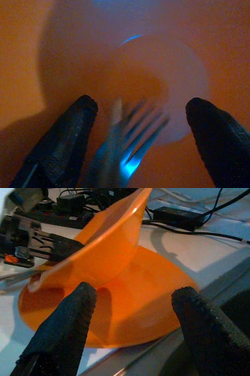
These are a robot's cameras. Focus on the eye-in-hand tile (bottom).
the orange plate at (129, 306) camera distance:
193 mm
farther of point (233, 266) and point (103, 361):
Point (233, 266)
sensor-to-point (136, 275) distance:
237 mm
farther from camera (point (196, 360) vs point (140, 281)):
Point (140, 281)
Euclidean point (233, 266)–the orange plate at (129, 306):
222 mm
